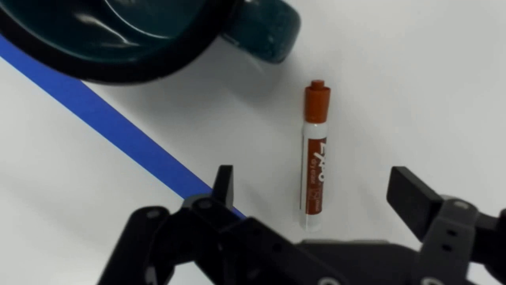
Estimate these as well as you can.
Guess how far the marker is from the lens. In centimeters, please. Roughly is fine.
Answer: 20
